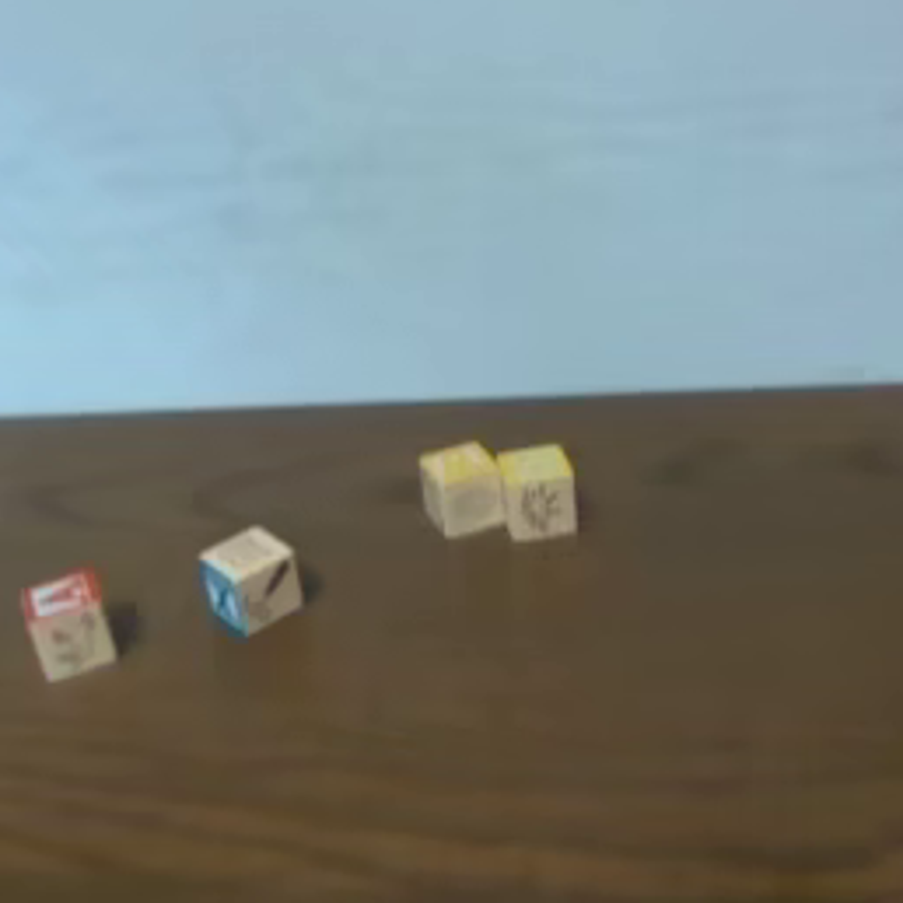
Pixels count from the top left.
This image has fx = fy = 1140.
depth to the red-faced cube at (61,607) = 45.4 centimeters
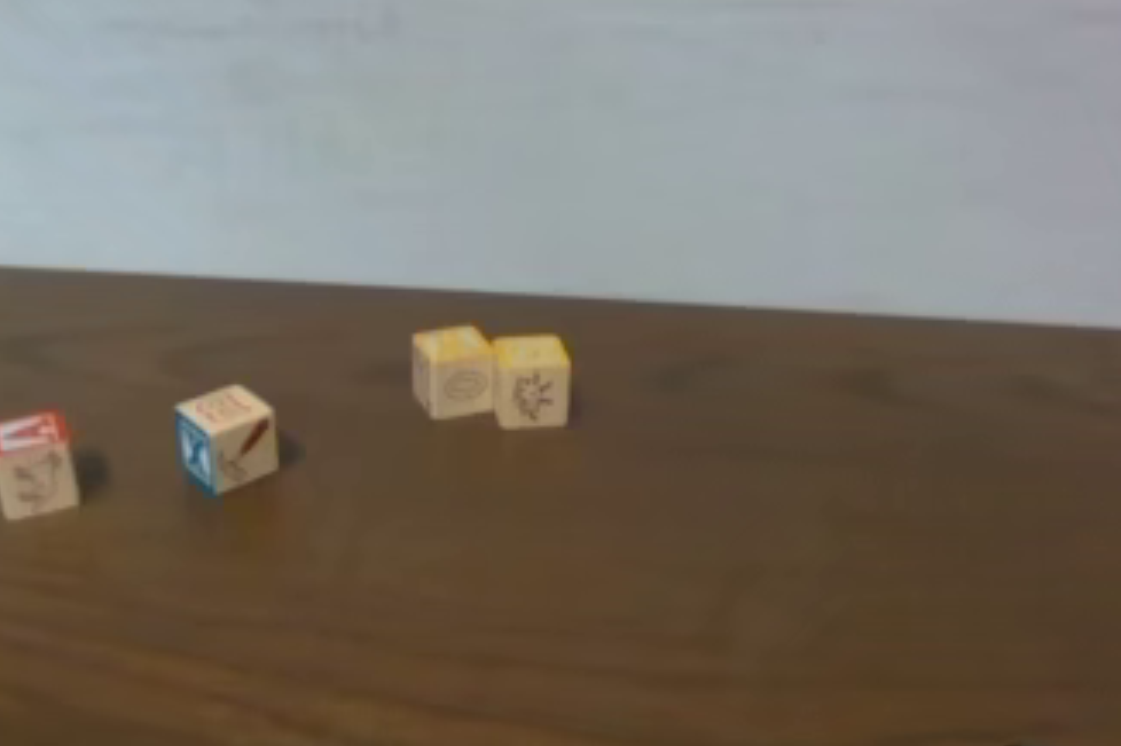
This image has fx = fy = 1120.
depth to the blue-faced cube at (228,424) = 43.1 centimeters
